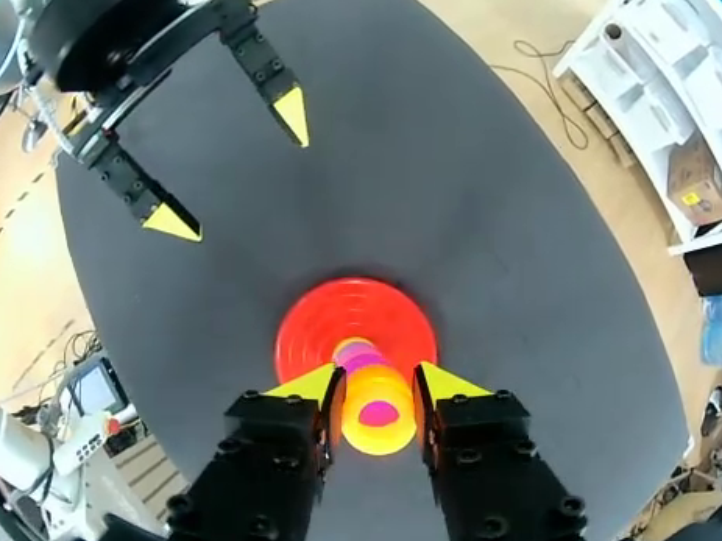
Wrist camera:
Please tell me the depth of point column 663, row 309 as seen from the camera. Give it in cm.
105.7 cm
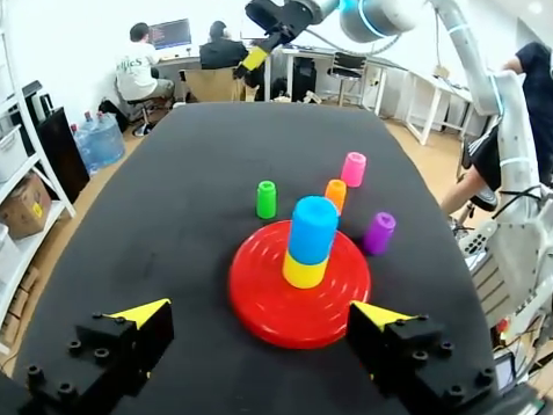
Please tell me the depth of point column 191, row 148 as seen from the camera. Give it in cm.
51.8 cm
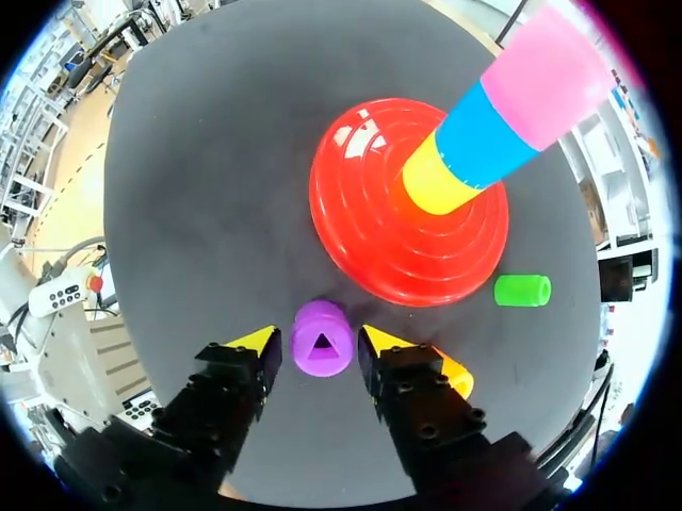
Please tell me the depth of point column 188, row 223 as seen from the camera. Give it in cm.
15.4 cm
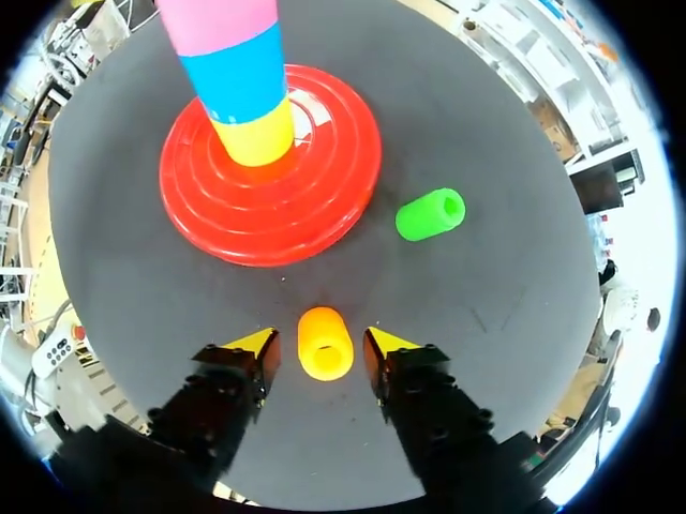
Please tell me the depth of point column 257, row 241 as seen from the camera. Give it in cm.
13.0 cm
